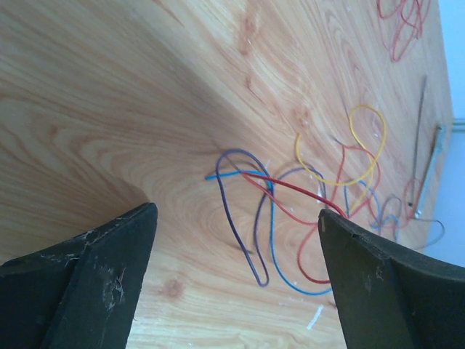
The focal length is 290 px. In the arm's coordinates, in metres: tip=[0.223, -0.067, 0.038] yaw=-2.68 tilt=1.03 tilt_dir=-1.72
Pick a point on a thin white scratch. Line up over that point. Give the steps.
Thin white scratch: pixel (320, 308)
Going straight down, the gripper lands at: (196, 202)
Offset right in the image ≈ 0.181 m
Offset up in the image ≈ -0.145 m
Image right, in the arm's axes = (cos(yaw), sin(yaw)) = (cos(-2.68), sin(-2.68)) = (-0.895, -0.445)
Image up, in the arm's axes = (-sin(yaw), cos(yaw)) = (0.445, -0.895)
Move = offset right × image right + offset up × image up = 0.181 × (-0.895, -0.445) + (-0.145) × (0.445, -0.895) = (-0.227, 0.049) m
New position = tip + move = (0.223, -0.067) + (-0.227, 0.049) = (-0.004, -0.018) m
Distance to move = √((-0.227)² + 0.049²) = 0.232 m
Lined up already (within 0.02 m)? 0.232 ≥ 0.02, so no
